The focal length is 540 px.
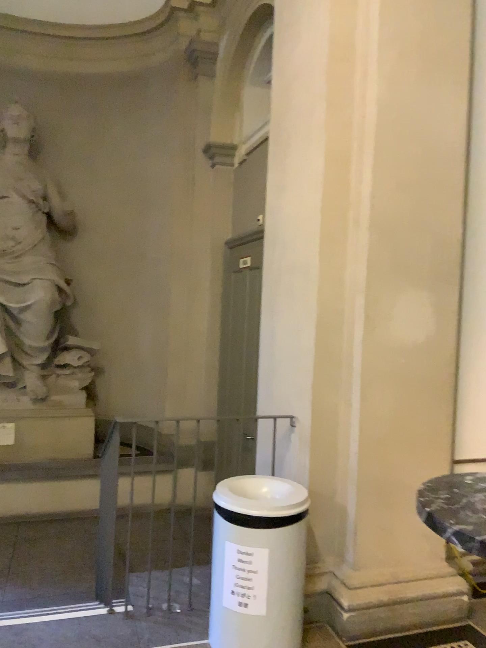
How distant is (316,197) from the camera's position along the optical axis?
2.86 metres

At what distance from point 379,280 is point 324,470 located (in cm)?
104

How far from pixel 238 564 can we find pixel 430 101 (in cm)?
244

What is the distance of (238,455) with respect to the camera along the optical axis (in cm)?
469

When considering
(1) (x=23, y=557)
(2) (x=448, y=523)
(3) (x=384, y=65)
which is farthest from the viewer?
(1) (x=23, y=557)

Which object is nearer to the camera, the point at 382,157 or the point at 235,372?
the point at 382,157

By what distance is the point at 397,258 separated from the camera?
2730 mm

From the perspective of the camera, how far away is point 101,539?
3297mm

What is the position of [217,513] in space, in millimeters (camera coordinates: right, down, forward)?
(-112, 904, 2477)

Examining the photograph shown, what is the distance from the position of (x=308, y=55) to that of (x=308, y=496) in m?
2.43

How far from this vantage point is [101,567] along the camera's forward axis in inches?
130

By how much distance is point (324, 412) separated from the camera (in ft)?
9.37

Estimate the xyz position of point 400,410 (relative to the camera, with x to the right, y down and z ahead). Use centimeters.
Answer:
(81, 48, 276)

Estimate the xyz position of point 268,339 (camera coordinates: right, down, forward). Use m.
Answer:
(0.17, 0.14, 3.40)

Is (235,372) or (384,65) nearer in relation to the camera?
(384,65)

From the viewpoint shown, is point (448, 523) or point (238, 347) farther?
point (238, 347)

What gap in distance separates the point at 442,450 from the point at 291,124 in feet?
6.70

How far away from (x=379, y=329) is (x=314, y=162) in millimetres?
961

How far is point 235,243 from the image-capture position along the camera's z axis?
496 centimetres

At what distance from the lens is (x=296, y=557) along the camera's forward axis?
8.01 ft

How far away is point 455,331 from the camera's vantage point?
114 inches

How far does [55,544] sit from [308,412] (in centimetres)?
293

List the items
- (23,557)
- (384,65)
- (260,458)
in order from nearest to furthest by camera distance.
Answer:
(384,65) → (260,458) → (23,557)
